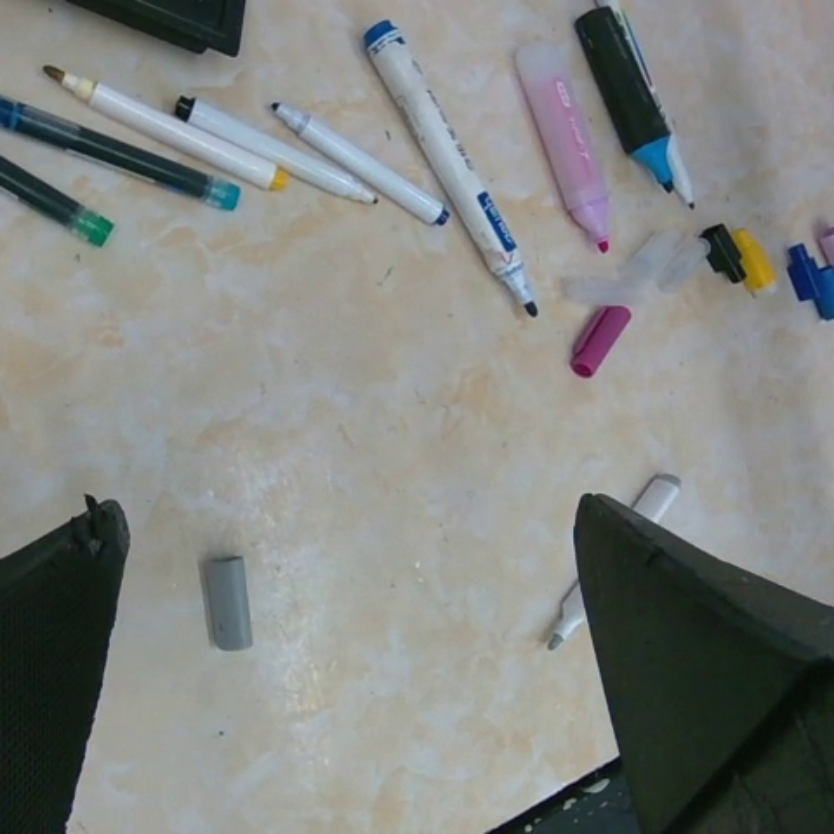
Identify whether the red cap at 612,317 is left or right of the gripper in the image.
right
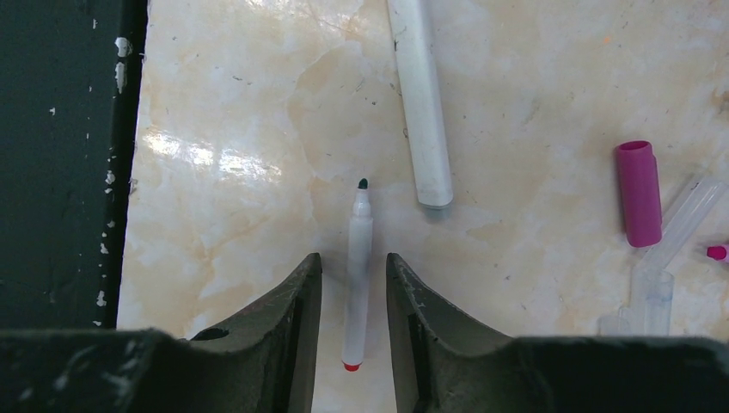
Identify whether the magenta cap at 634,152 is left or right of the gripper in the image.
right
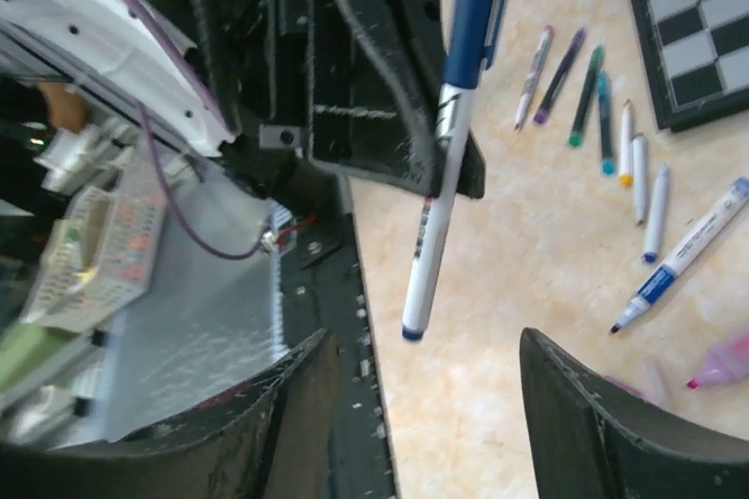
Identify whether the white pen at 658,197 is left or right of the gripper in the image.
right
